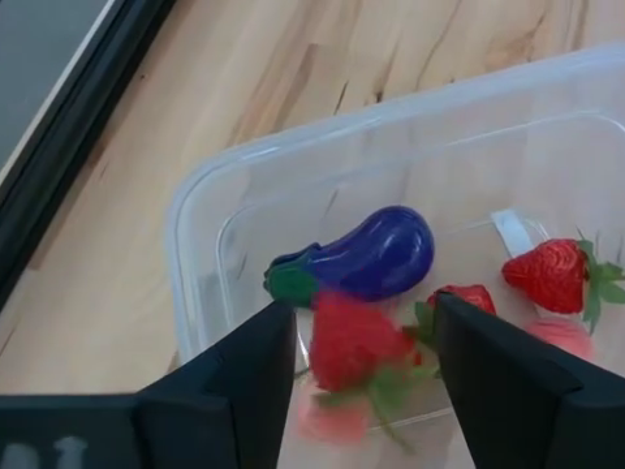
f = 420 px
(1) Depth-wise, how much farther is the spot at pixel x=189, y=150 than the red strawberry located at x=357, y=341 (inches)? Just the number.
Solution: 2.9
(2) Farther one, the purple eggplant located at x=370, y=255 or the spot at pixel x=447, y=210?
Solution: spot at pixel x=447, y=210
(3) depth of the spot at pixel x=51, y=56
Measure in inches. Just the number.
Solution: 54.6
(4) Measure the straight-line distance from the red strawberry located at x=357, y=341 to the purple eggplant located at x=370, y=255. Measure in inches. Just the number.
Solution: 1.4
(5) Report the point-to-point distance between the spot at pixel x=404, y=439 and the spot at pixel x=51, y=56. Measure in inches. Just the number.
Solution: 64.6
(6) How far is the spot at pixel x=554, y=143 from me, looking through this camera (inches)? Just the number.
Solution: 8.7
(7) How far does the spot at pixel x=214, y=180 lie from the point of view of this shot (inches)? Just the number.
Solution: 5.2
